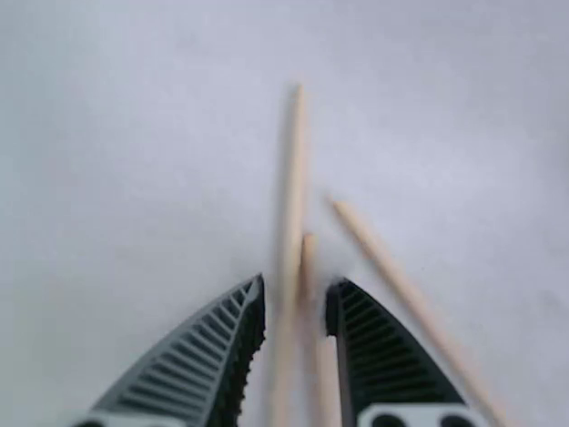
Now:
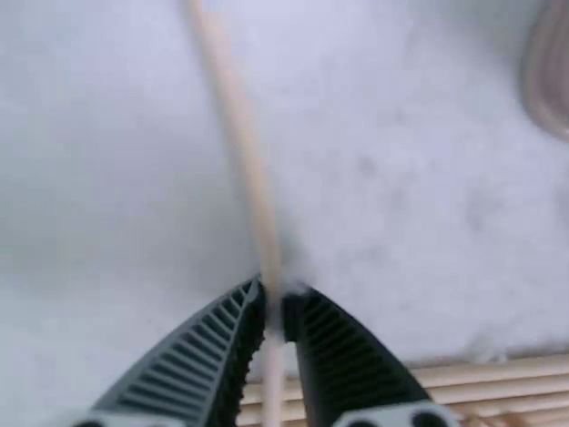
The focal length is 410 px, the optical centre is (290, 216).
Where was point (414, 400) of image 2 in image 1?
on the gripper
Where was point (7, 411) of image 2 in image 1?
out of view
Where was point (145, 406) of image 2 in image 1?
on the gripper
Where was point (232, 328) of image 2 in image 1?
on the gripper
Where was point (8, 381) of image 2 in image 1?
out of view
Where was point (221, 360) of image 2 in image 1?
on the gripper
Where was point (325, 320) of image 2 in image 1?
on the gripper
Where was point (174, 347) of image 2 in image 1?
on the gripper
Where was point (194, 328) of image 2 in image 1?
on the gripper
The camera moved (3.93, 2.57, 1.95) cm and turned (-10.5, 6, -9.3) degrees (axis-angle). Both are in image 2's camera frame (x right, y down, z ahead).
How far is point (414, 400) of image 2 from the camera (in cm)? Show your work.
Same point in image 1: it moves with the camera, so can't triangulate
Depth by eye ≈ 8.5 cm
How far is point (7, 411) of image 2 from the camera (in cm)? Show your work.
Same point in image 1: out of view, so can't triangulate
Depth by eye ≈ 13.8 cm
